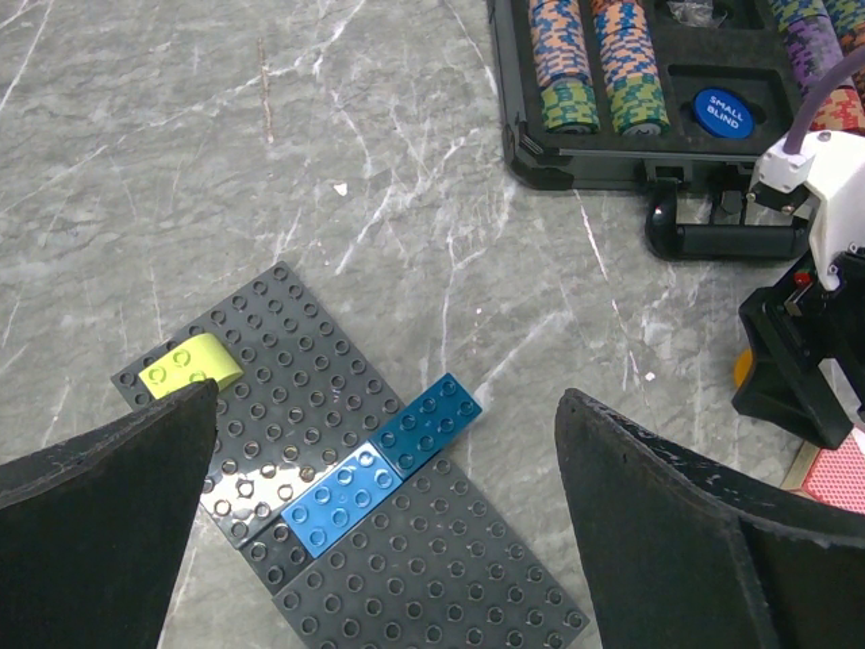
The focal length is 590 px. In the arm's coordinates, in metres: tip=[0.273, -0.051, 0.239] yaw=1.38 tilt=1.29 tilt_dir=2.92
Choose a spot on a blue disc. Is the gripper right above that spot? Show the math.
Blue disc: pixel (722, 114)
Where the gripper would land: (360, 492)
Offset right in the image: about 0.263 m
Offset up in the image: about 0.284 m
Image right, in the arm's axes = (cos(yaw), sin(yaw)) = (cos(1.38), sin(1.38)) = (0.190, 0.982)
Image up, in the arm's axes = (-sin(yaw), cos(yaw)) = (-0.982, 0.190)
Move = offset right * image right + offset up * image up = 0.263 * (0.190, 0.982) + 0.284 * (-0.982, 0.190) = (-0.229, 0.312) m
New position = tip + move = (0.273, -0.051) + (-0.229, 0.312) = (0.044, 0.261) m
Distance to move = sqrt((-0.229)^2 + 0.312^2) = 0.387 m
Lined up (within 0.02 m)? 0.387 >= 0.02, so no
